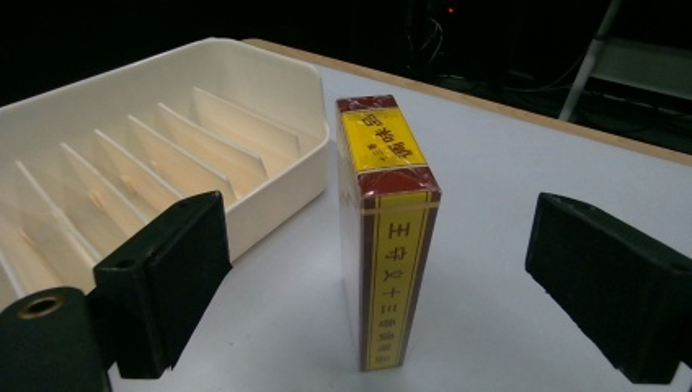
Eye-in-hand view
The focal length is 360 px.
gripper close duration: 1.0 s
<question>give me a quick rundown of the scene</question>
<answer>A boxy maroon and yellow package with Chinese characters stands upright on a pale tabletop, between two dark gripper fingers. To its left is a cream-coloured tray with dividers. The background is mostly dark.</answer>
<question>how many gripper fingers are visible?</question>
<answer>Two</answer>
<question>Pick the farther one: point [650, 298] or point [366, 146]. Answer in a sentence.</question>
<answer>That would be point [366, 146].</answer>
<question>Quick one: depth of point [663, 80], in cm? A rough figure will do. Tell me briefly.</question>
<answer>121 centimeters from the camera.</answer>
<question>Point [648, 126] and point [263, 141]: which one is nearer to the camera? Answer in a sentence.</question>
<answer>Point [263, 141] is the nearer one.</answer>
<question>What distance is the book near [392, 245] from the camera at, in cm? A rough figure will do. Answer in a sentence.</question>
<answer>It's about 11 centimeters away.</answer>
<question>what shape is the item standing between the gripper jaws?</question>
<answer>Tall, thin rectangular box</answer>
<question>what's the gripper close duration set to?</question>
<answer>The gripper close duration is 1.0 s.</answer>
